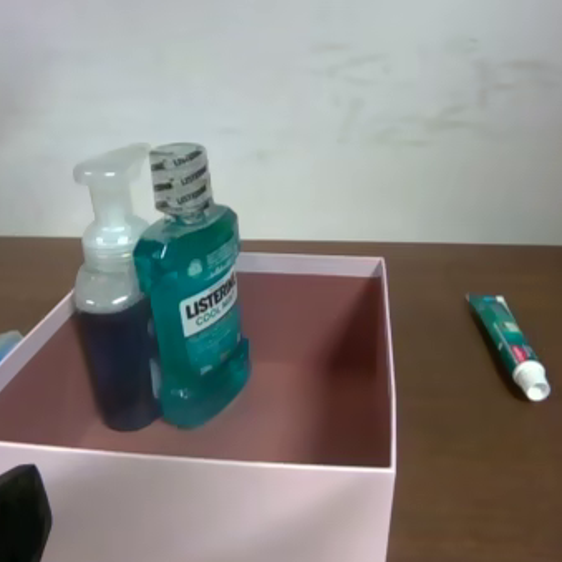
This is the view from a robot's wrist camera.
Q: In which direction, rightward or leftward from the camera, would a sideways sweep of the toothpaste tube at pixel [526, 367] bring it into contact with the mouthwash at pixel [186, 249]?
a: rightward
b: leftward
A: b
Q: If the robot clears objects from left to right in the image, which does it pick first, the toothpaste tube or the mouthwash?
a: the toothpaste tube
b: the mouthwash
A: b
Q: A caption banner slides in from one edge of the photo. From which edge, bottom or top, must it come to cover the mouthwash before the toothpaste tube?
a: bottom
b: top
A: b
